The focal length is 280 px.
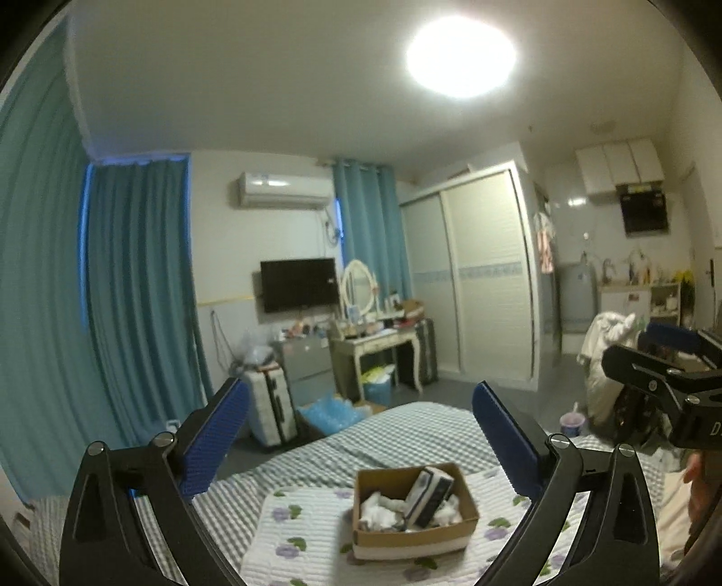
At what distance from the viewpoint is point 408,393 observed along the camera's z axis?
2.627 metres

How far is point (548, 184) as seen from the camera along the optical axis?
2.858 metres

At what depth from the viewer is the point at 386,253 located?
9.684 ft

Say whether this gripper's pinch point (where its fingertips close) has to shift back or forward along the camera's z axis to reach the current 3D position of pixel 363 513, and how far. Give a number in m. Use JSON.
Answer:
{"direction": "forward", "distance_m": 0.316}

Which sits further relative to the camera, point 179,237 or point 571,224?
point 571,224

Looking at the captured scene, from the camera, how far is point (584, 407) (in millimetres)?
1516

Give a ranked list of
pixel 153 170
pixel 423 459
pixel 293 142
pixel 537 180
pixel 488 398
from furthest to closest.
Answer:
pixel 537 180, pixel 293 142, pixel 153 170, pixel 423 459, pixel 488 398

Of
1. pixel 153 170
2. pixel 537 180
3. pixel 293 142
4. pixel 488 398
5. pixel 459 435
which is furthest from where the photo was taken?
pixel 537 180

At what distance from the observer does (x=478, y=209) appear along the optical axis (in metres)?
2.320

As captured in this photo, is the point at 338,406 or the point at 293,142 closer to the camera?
the point at 338,406

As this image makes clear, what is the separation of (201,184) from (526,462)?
99.73 inches

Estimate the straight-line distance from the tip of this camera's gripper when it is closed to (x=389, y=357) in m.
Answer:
2.766

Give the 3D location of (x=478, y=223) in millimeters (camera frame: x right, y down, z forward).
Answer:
(1119, -746, 2349)

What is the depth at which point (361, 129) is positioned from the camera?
85.25 inches

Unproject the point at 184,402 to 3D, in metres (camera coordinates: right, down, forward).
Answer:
(-1.379, 0.785, 1.798)

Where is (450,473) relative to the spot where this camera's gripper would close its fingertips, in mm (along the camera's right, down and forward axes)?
(201, 336, 371)

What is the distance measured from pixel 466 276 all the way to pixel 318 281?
4.635 ft

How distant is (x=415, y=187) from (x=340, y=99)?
1937 mm

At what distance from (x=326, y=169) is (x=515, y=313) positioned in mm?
2322

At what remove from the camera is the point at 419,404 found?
99.5cm

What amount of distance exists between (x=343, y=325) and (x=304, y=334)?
43.9cm

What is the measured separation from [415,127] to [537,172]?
1703mm

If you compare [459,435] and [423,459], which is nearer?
[423,459]

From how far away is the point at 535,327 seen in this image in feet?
6.732

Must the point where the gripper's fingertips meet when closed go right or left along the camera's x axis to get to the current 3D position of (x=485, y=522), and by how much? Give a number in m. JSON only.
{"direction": "right", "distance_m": 0.263}

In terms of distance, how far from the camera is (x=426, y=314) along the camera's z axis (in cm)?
303.9

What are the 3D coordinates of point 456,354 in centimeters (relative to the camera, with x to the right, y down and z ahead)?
(103.0, 53.1, 276.7)
